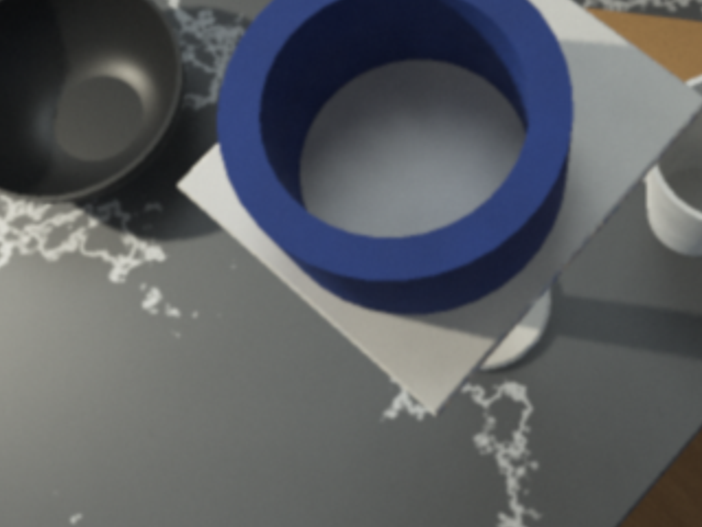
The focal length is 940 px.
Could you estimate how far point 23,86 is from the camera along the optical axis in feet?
2.062

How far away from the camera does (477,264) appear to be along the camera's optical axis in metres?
0.252

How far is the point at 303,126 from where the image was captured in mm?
310

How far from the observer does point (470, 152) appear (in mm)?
304

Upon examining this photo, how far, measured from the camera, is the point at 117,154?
0.616 m

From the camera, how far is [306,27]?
10.85 inches

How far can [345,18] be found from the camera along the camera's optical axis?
0.283 metres

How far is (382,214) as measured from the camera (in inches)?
11.99

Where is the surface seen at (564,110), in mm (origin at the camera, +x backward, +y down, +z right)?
(-251, -42, 59)

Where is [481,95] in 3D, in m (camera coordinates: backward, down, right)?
(-0.308, -0.056, 0.044)

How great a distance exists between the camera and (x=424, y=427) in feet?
1.778

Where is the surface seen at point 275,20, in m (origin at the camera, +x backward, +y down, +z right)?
(-0.274, -0.070, -0.021)
